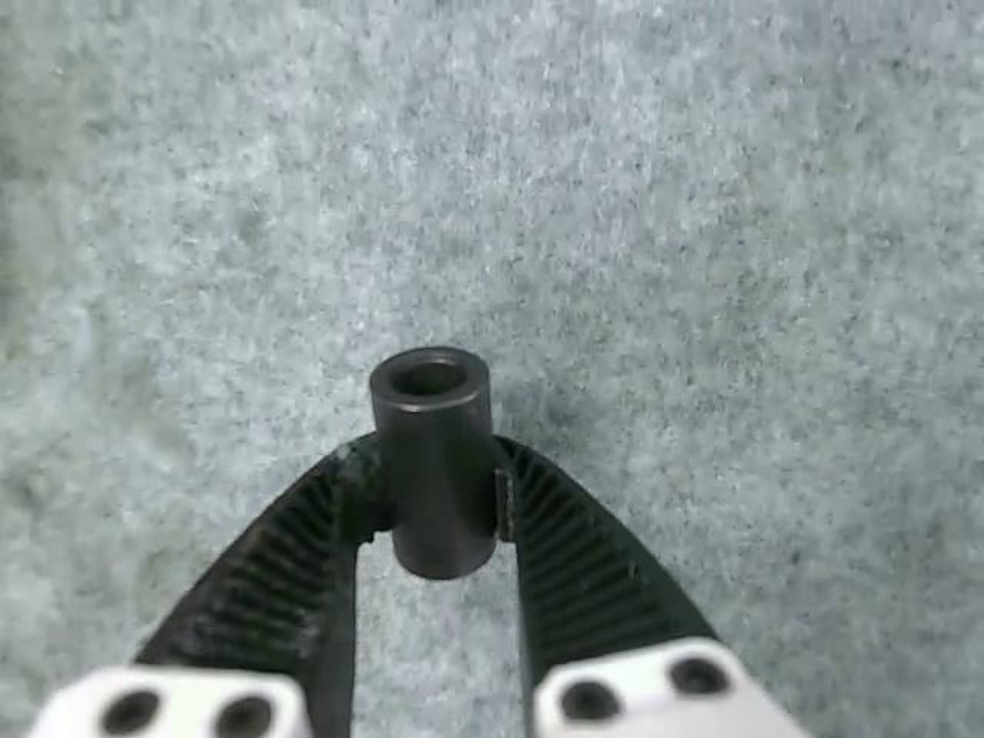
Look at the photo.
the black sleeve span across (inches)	0.8
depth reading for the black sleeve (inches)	4.3
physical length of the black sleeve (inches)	1.6
